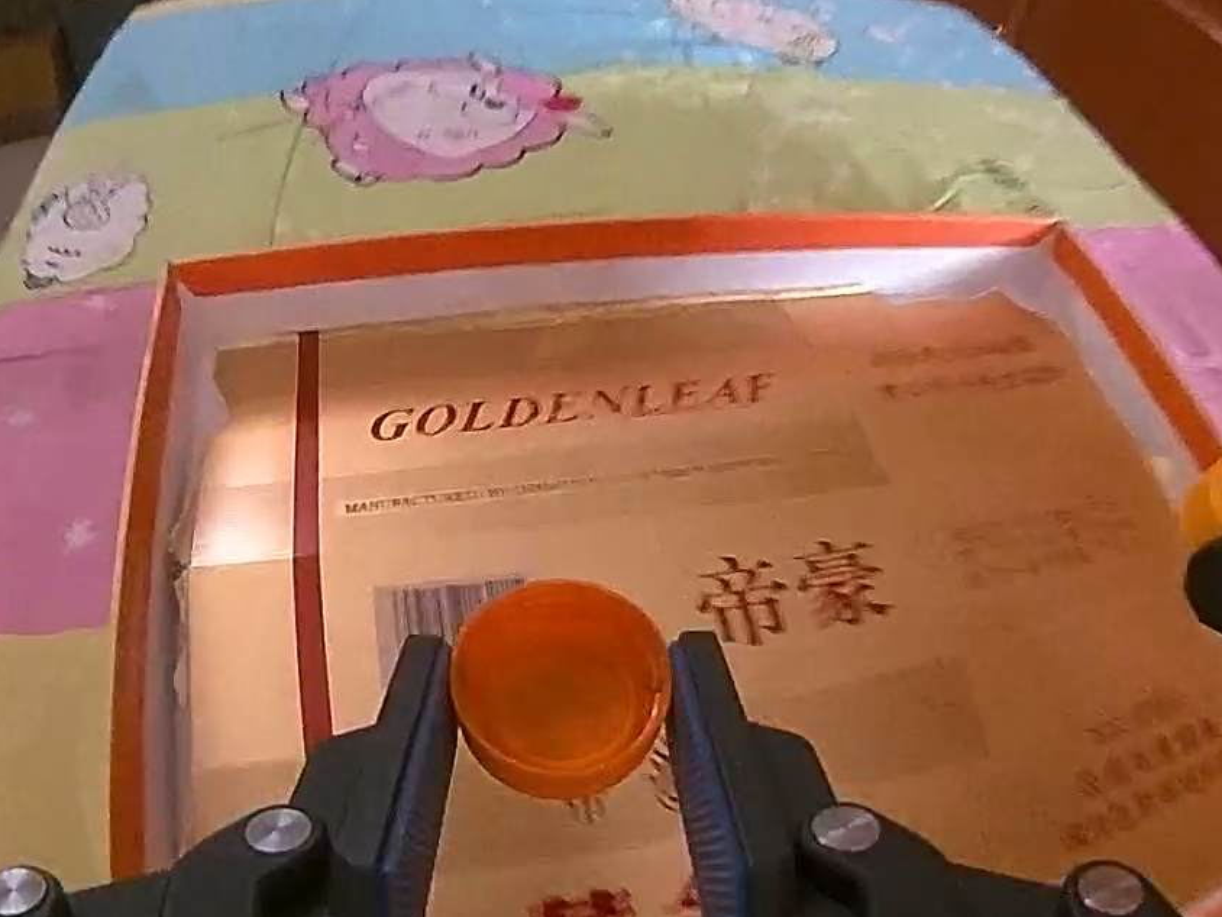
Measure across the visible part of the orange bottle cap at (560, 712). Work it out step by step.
Real size ≈ 3.0 cm
Edge pixels: (560, 580), (560, 801)
Size in pixels = 801 − 580 = 221 px
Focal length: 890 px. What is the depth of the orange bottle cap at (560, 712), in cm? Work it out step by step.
Distance from the camera = focal length × real size ÷ size in pixels = 890 × 3.0 ÷ 221 = 12.1 cm
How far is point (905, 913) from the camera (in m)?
0.06
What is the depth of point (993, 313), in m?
0.28
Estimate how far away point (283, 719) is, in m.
0.18
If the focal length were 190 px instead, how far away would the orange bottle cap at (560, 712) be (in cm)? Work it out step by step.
Distance from the camera = focal length × real size ÷ size in pixels = 190 × 3.0 ÷ 221 = 2.6 cm
